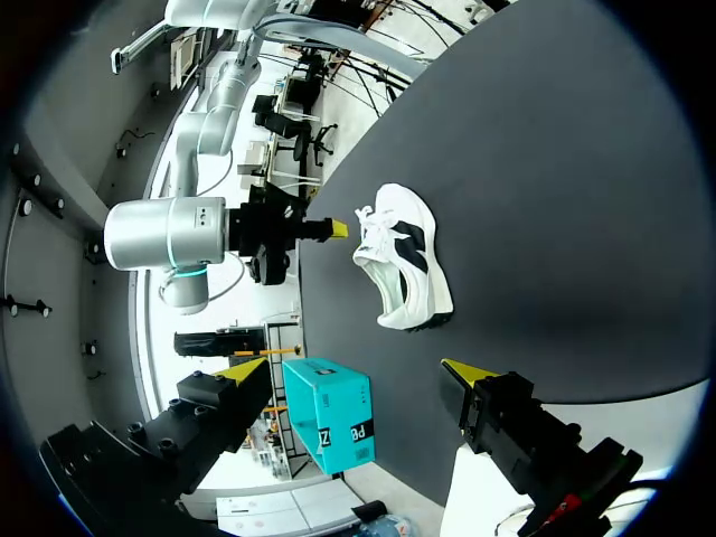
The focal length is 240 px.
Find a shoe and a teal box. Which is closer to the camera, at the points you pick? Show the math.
Shoe: pixel (396, 251), depth ≈ 37.1 cm
Teal box: pixel (327, 394), depth ≈ 52.5 cm
Compare the depths: 37.1 < 52.5
Closer: shoe
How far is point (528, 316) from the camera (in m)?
0.248
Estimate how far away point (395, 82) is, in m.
1.580
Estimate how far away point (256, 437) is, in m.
2.649
